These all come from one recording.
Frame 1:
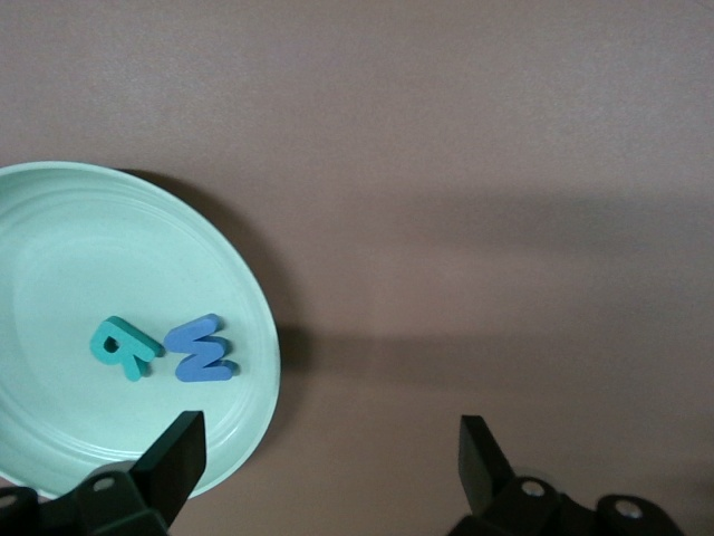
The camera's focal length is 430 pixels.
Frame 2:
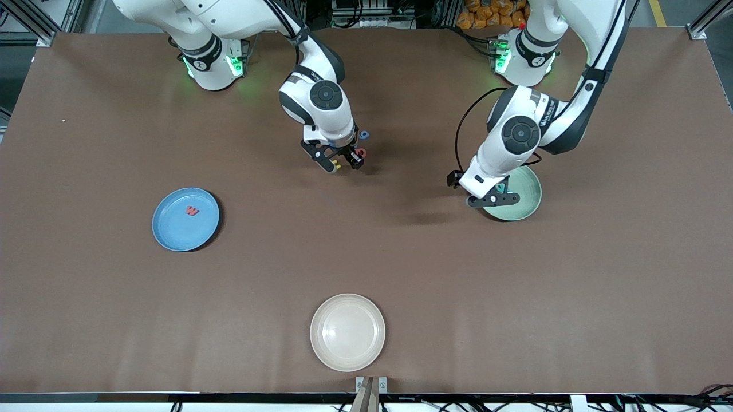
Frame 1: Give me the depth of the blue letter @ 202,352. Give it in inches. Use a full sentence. Along the camera's viewing axis, the blue letter @ 202,352 is 9.4 inches out.
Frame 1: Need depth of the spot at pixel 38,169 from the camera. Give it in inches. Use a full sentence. Relative to the camera, the spot at pixel 38,169 sits at a depth of 7.8 inches.
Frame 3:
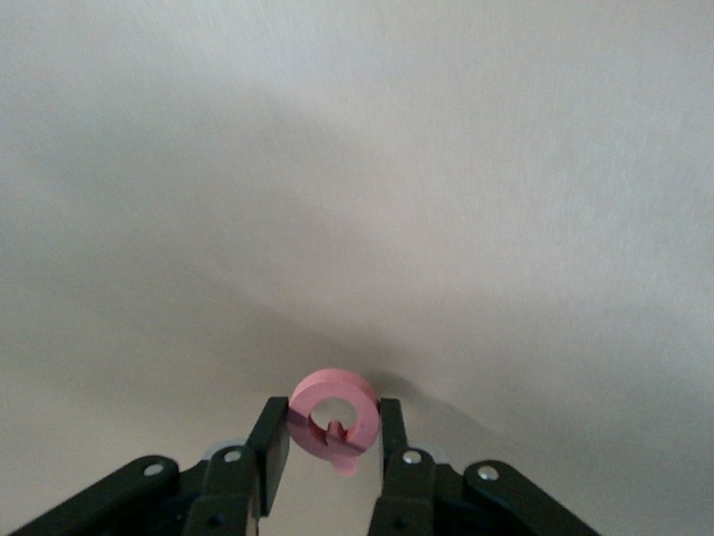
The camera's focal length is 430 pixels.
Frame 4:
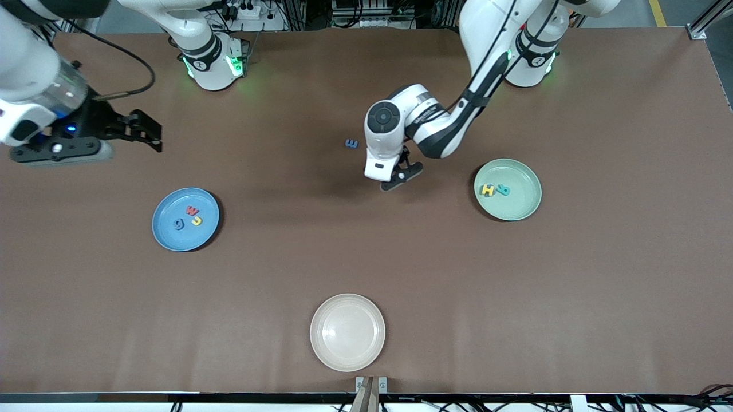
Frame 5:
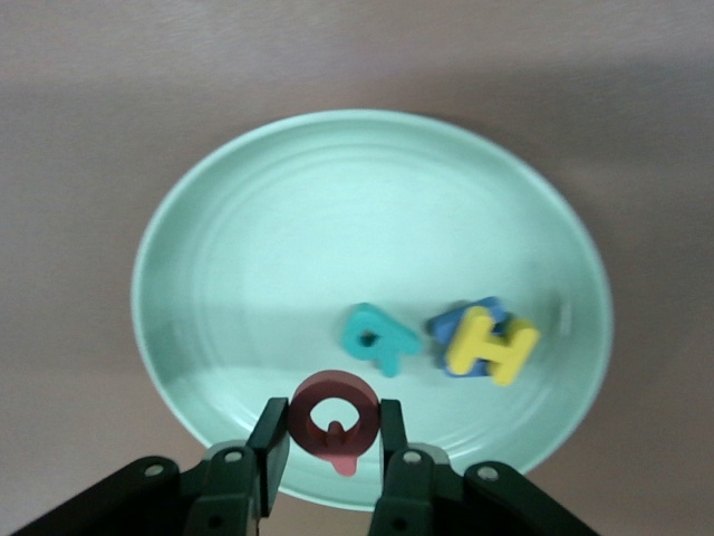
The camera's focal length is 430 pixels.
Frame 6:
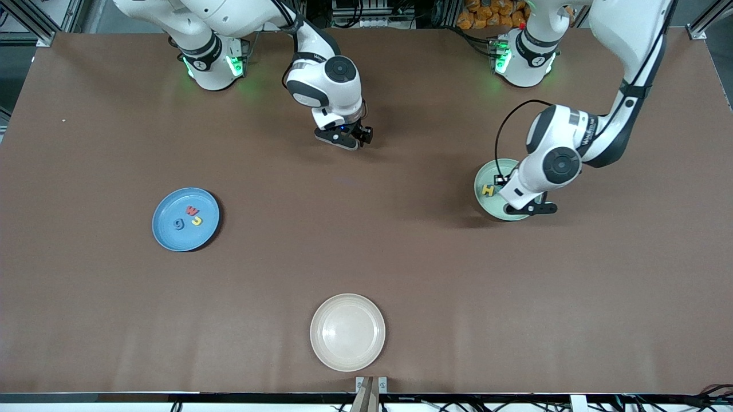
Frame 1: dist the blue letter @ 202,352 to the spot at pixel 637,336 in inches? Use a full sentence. The 3D distance between the blue letter @ 202,352 and the spot at pixel 637,336 comes to 9.7 inches.
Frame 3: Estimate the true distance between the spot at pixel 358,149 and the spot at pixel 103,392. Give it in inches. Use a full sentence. In the real scene, the spot at pixel 358,149 and the spot at pixel 103,392 are separated by 6.6 inches, point to point.
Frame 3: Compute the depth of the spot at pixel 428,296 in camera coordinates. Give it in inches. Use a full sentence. The z-distance from the camera to the spot at pixel 428,296 is 7.0 inches.
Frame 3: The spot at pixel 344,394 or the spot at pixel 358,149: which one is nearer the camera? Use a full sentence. Comparing the spot at pixel 344,394 and the spot at pixel 358,149, the smaller distance from the camera belongs to the spot at pixel 344,394.
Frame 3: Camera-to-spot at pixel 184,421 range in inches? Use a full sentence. Along the camera's viewing axis, the spot at pixel 184,421 is 8.1 inches out.
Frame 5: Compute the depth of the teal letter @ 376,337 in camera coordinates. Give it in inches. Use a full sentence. Looking through the camera, the teal letter @ 376,337 is about 7.8 inches away.
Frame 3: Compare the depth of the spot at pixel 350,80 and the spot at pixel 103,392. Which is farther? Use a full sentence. Measured from the camera, the farther of the spot at pixel 350,80 and the spot at pixel 103,392 is the spot at pixel 103,392.
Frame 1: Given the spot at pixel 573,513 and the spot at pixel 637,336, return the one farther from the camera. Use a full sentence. Of the spot at pixel 573,513 and the spot at pixel 637,336, the camera is farther from the spot at pixel 637,336.
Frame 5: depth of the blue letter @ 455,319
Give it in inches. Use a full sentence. Relative to the camera, the blue letter @ 455,319 sits at a depth of 7.4 inches.
